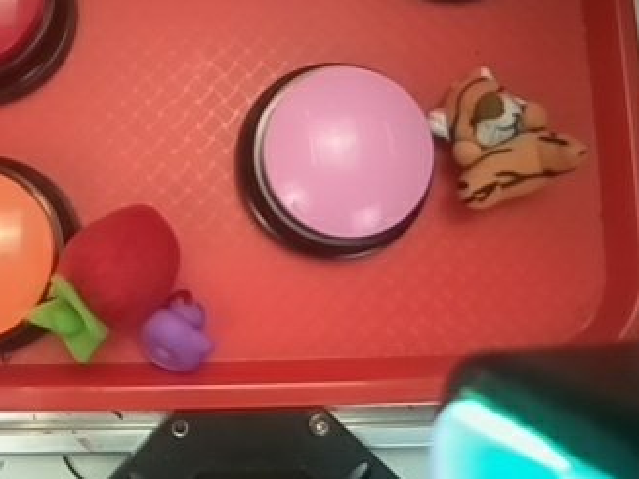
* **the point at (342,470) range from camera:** 28.6 cm
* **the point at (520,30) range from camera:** 33.1 cm
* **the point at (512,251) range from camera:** 32.5 cm
